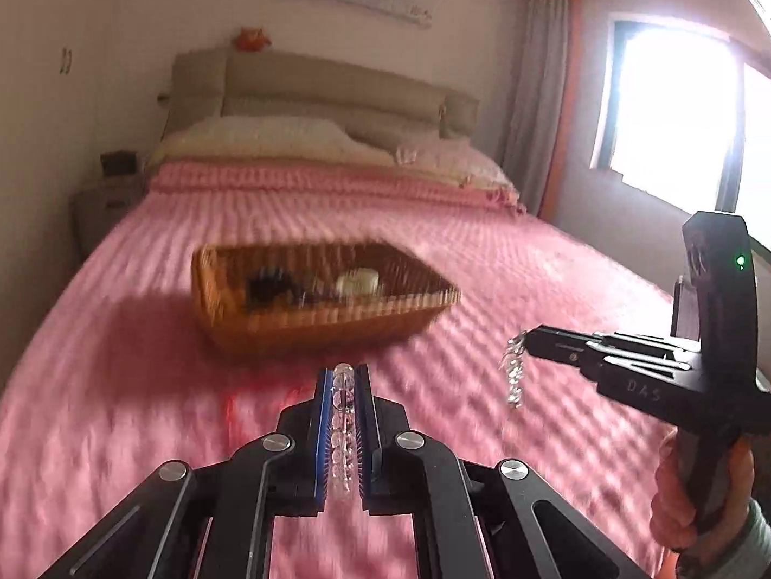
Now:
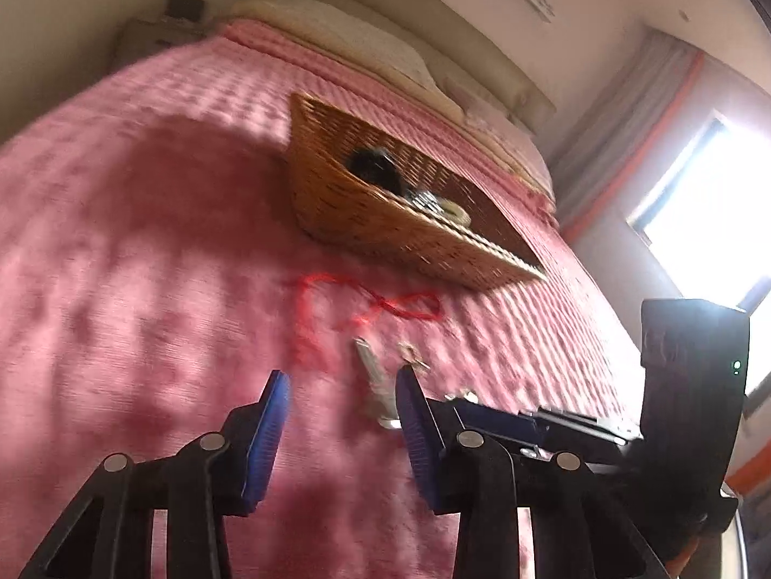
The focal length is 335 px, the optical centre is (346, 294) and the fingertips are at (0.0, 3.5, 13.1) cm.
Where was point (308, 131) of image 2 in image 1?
[207, 285]
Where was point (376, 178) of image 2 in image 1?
[277, 290]
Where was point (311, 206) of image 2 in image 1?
[225, 343]
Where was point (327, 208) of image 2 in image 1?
[230, 341]
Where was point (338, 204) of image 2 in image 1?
[233, 338]
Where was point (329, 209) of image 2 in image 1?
[231, 342]
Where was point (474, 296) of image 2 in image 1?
[403, 343]
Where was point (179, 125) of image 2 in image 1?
[130, 304]
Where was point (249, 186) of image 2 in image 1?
[187, 337]
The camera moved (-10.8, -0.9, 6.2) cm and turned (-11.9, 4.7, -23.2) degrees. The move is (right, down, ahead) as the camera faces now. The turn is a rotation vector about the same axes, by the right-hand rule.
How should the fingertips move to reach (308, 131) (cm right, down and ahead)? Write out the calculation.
In image 1: (207, 285)
Lens distortion: too large to triangulate
Depth by eye ≈ 20.4 cm
Right of the camera ≈ -2.5 cm
Down from the camera ≈ -11.0 cm
From the fingertips = (right, down, depth) − fingertips = (-2.5, -11.0, 20.4) − (0.0, 3.5, 13.1) = (-2.5, -14.5, 7.3) cm
Would closing now pinch that exact spot? no
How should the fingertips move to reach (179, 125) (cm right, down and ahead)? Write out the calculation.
In image 1: (130, 304)
Lens distortion: too large to triangulate
Depth by eye ≈ 24.6 cm
Right of the camera ≈ -15.1 cm
Down from the camera ≈ -15.3 cm
From the fingertips = (right, down, depth) − fingertips = (-15.1, -15.3, 24.6) − (0.0, 3.5, 13.1) = (-15.1, -18.8, 11.5) cm
Would closing now pinch that exact spot? no
